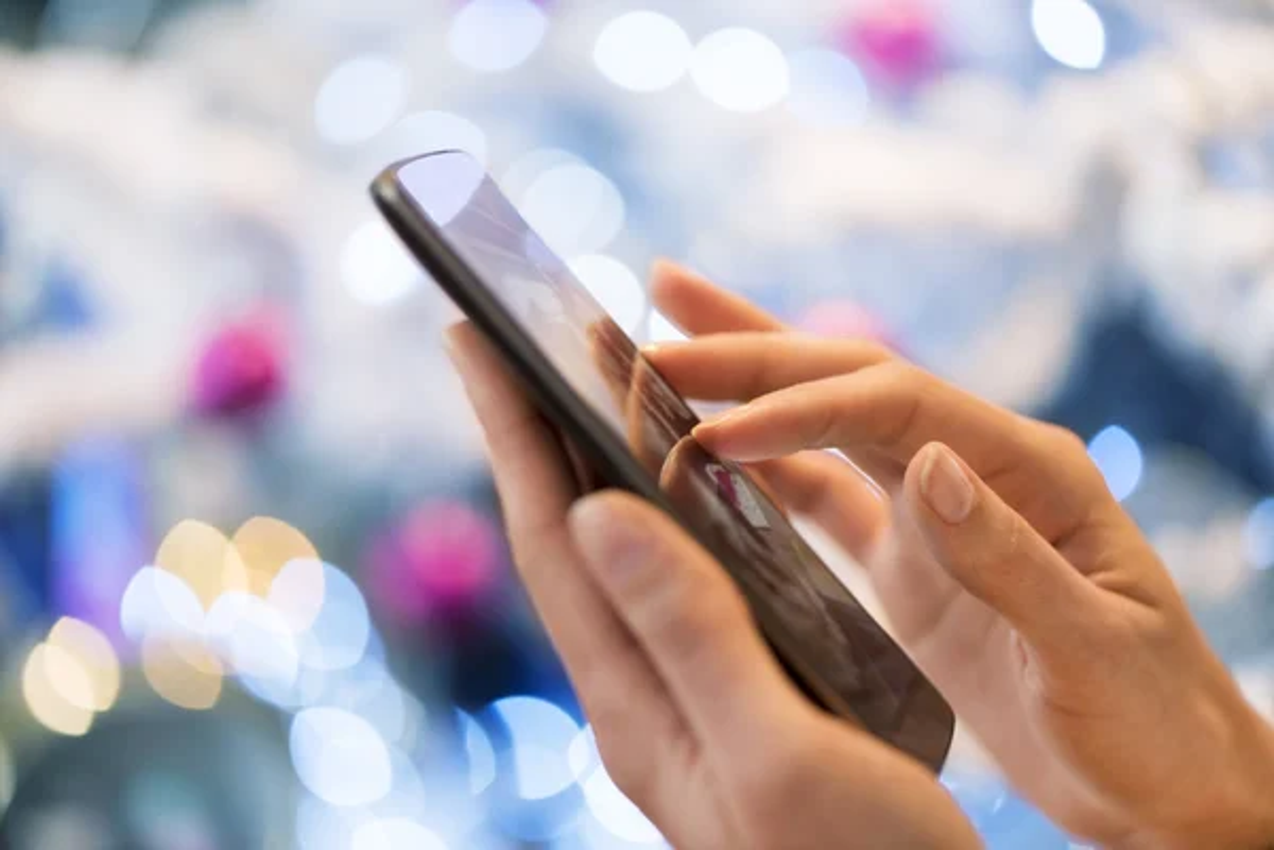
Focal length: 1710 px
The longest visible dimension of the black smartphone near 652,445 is fourteen centimetres.
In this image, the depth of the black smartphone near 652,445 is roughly twenty-nine centimetres.
